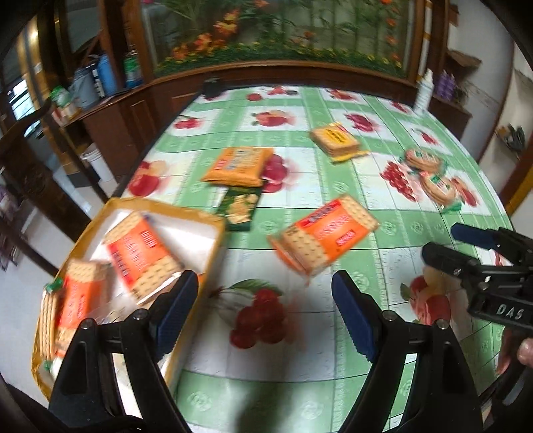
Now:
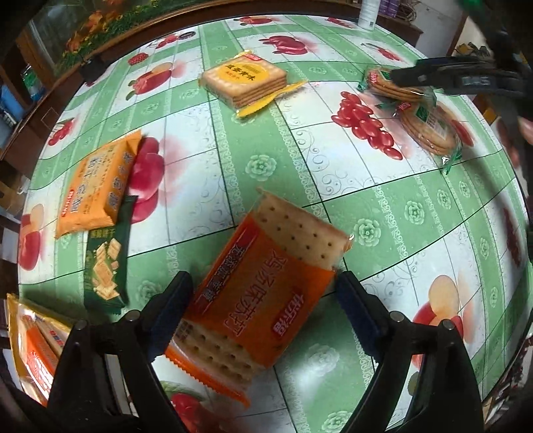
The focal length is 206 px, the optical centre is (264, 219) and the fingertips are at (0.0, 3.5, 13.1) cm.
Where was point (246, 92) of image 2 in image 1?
[337, 149]
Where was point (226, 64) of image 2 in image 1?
[326, 128]
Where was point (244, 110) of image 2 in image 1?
[334, 158]
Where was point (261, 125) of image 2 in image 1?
[342, 168]
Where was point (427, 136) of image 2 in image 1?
[434, 192]
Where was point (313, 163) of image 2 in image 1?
[366, 192]
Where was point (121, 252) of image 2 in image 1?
[256, 202]
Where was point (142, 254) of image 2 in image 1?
[267, 208]
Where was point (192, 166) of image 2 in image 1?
[304, 177]
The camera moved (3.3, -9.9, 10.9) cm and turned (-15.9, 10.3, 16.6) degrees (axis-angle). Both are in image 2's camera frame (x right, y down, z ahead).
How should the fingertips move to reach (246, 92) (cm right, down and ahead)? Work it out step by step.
Match in image 1: (337, 149)
Lens distortion: too large to triangulate
Estimated depth ~ 15.1 cm
Right of the camera ~ -1.5 cm
Down from the camera ~ -10.9 cm
From the fingertips = (right, down, depth) - fingertips = (-1.5, -10.9, 15.1) - (0.0, 3.5, 13.1) = (-1.5, -14.4, 2.0) cm
If I closed now, would that point be between the fingertips? no
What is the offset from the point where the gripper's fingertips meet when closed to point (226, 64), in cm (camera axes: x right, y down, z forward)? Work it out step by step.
Match in image 1: (326, 128)
Lens distortion: too large to triangulate
Estimated depth ~ 16.8 cm
Right of the camera ~ -4.0 cm
Down from the camera ~ -16.4 cm
From the fingertips = (right, down, depth) - fingertips = (-4.0, -16.4, 16.8) - (0.0, 3.5, 13.1) = (-4.0, -19.9, 3.7) cm
If I closed now, would that point be between the fingertips? no
